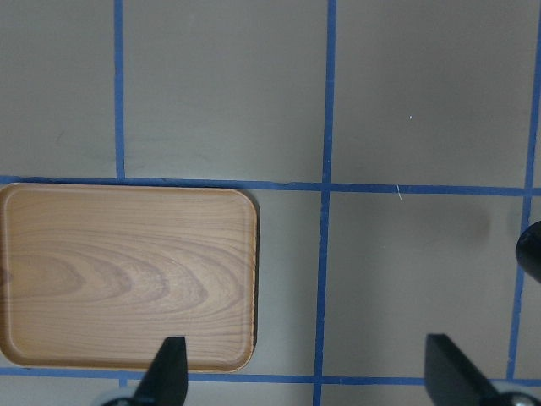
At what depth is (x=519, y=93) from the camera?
0.455 m

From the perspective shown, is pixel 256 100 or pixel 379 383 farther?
pixel 379 383

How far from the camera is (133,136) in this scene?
45.7cm

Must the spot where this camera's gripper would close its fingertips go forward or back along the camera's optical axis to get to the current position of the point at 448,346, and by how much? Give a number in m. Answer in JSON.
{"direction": "back", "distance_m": 0.026}

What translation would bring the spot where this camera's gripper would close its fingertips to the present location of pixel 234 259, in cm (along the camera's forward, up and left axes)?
(30.8, -1.0, 5.9)

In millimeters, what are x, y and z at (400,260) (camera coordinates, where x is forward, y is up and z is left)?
(473, -71, -152)

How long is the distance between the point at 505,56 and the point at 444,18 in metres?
0.084

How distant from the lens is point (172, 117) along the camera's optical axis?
0.455 m

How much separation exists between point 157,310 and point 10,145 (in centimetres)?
26.0

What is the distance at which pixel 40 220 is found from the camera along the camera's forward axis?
0.462 metres

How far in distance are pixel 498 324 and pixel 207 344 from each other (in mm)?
359

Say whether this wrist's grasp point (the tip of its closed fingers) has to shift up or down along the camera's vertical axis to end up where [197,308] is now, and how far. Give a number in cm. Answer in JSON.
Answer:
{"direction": "down", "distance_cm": 7.0}

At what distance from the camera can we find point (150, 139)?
45.7 cm

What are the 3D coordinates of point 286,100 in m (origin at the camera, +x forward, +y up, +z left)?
(0.454, 0.118, -0.014)

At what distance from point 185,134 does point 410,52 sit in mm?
276

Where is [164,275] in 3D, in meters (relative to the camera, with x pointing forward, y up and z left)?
(0.470, -0.088, 0.132)

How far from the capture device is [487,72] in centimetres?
45.3

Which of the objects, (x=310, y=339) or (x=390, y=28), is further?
(x=310, y=339)

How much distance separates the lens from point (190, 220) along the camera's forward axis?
18.27 inches

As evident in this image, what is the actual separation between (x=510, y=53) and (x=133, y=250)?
1.638 ft

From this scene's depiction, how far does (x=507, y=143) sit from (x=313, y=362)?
1.155 ft

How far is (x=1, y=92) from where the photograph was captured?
0.451 meters

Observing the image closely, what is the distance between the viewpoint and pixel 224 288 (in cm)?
47.2

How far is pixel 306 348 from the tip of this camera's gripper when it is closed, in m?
0.345
